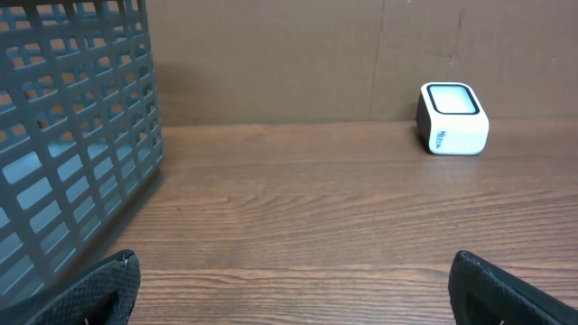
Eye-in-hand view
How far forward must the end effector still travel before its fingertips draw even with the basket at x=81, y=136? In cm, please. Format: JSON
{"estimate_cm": 16.8}
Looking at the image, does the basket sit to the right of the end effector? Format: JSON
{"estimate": false}
